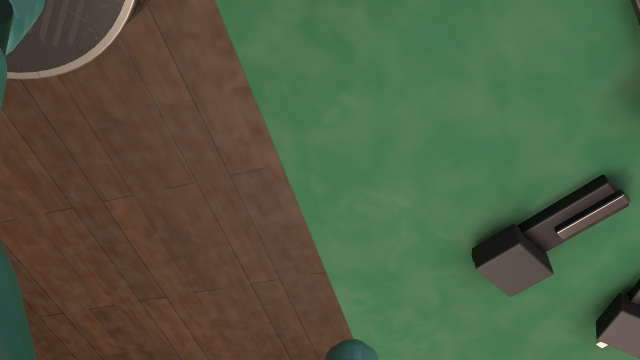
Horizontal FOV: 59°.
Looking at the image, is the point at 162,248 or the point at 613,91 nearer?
the point at 613,91

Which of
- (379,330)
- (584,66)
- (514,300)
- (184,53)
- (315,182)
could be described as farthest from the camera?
(184,53)

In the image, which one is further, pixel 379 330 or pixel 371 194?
pixel 379 330

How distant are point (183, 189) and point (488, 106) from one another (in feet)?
3.665

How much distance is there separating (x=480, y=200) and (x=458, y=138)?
0.219 feet

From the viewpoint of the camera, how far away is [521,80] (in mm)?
406

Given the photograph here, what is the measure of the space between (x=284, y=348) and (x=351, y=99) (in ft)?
4.955

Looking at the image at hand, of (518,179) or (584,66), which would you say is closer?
(584,66)

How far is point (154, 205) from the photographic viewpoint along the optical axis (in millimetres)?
1471

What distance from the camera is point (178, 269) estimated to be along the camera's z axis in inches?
63.53

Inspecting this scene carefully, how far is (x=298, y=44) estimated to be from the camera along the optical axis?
1.316ft

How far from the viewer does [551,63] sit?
0.397 meters

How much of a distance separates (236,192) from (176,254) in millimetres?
299

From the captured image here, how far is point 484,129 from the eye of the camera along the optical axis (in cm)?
43.3

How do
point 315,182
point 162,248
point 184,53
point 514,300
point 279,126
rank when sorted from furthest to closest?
1. point 162,248
2. point 184,53
3. point 514,300
4. point 315,182
5. point 279,126

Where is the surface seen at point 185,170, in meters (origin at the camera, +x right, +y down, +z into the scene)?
(-0.331, -0.023, 1.394)

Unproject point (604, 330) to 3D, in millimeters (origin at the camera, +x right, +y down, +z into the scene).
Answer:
(263, 139, 525)

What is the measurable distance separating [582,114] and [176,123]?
103.9 centimetres

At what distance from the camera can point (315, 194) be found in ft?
1.586

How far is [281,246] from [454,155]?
3.672 feet

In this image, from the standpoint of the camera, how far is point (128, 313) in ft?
5.744

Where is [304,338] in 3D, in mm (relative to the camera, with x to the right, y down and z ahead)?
(-48, 494, 1768)

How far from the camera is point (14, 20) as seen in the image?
105mm
